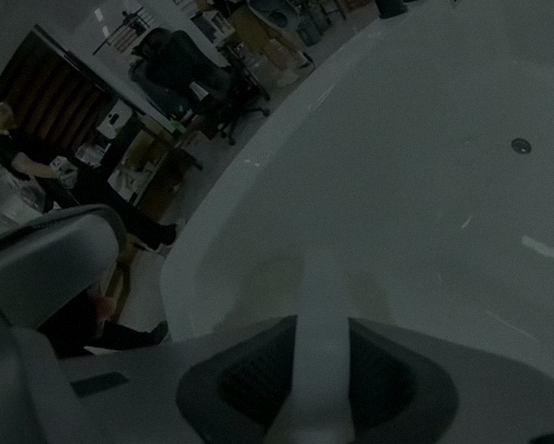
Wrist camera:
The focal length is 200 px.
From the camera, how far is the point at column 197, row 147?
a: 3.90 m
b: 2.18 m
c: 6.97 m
b
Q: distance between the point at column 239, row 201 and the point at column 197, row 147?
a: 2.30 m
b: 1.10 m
a
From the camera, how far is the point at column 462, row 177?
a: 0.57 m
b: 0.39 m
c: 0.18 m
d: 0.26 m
b
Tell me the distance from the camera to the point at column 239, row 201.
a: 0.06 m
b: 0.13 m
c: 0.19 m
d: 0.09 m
c
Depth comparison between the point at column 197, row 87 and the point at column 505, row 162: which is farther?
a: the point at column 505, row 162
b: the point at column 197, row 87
b
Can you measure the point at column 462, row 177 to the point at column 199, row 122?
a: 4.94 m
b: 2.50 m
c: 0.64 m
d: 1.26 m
b
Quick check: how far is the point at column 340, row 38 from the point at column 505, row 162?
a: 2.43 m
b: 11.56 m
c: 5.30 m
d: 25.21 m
a
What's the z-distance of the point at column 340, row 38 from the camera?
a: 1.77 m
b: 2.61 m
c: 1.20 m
a
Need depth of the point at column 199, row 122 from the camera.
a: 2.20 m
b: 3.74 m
a
